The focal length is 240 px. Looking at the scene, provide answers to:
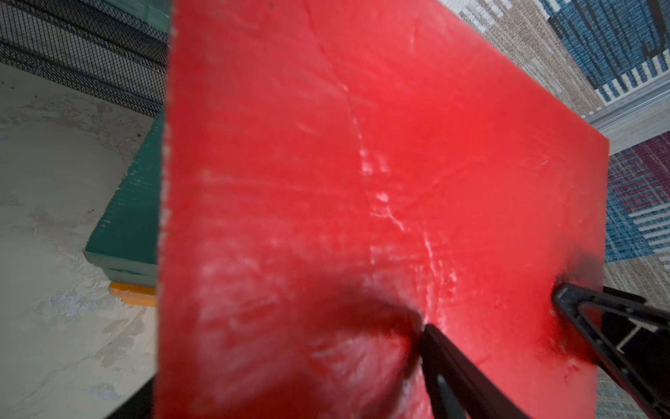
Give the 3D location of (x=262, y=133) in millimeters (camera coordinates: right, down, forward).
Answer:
(-19, -19, 62)

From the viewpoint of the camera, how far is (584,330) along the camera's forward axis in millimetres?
165

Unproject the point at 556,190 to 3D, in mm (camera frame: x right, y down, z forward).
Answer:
(159, -13, 177)

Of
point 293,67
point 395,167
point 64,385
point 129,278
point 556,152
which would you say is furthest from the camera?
point 64,385

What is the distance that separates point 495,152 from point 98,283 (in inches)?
19.17

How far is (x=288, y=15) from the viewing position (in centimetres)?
6.5

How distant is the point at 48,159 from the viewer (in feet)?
1.124

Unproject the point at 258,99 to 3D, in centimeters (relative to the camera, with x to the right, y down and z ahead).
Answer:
(-2.0, -2.7, 6.1)

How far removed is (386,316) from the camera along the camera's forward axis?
0.087m

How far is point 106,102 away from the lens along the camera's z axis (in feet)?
1.371

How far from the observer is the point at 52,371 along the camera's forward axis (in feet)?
0.906

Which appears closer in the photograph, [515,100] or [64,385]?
[515,100]

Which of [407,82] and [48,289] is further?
[48,289]

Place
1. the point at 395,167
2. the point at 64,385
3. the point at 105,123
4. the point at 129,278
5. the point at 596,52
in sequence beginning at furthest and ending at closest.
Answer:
the point at 596,52 > the point at 105,123 > the point at 64,385 > the point at 129,278 > the point at 395,167

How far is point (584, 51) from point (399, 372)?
0.664 m

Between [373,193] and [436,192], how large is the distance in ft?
0.121

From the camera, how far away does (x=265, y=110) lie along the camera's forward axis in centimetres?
6.2

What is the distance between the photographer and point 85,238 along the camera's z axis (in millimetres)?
335

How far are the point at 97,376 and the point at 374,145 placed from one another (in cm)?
44.3

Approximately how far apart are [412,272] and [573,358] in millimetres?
193

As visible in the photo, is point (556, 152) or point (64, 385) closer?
point (556, 152)

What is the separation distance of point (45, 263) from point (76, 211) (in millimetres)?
76

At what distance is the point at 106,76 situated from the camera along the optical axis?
12.43 inches
